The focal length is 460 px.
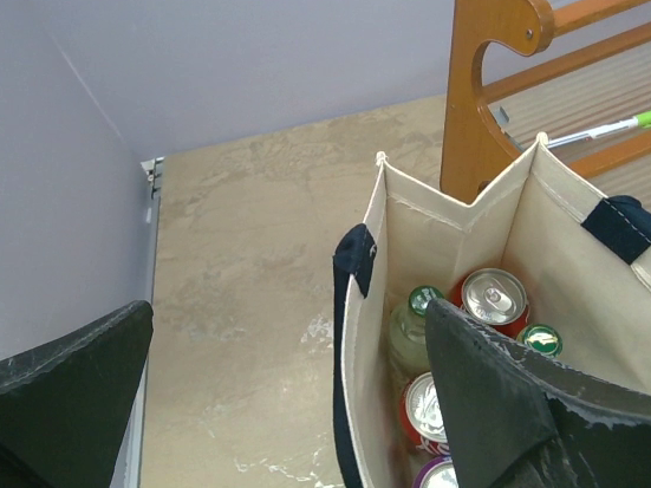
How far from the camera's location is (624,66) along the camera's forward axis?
2.122ft

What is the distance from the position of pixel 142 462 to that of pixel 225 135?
1.549 ft

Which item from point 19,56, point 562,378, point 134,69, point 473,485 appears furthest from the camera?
point 134,69

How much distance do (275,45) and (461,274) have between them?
40.7 cm

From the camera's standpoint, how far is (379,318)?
0.369m

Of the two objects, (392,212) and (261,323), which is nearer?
(392,212)

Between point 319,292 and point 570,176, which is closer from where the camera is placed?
point 570,176

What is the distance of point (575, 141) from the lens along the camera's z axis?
422mm

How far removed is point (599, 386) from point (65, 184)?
577 mm

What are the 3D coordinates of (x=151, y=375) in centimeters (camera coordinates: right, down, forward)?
(-20.6, 15.5, 54.0)

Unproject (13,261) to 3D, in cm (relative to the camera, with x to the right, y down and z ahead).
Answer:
(-29.2, 1.7, 41.8)

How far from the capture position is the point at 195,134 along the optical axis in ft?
2.346

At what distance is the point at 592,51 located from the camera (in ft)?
1.582

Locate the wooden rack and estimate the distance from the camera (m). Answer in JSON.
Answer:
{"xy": [467, 39], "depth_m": 0.397}

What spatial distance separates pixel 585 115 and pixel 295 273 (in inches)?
16.85

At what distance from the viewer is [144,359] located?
140 millimetres

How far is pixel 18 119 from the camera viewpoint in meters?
0.461

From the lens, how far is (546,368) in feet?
0.300

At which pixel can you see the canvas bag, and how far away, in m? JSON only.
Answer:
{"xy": [449, 228], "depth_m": 0.324}
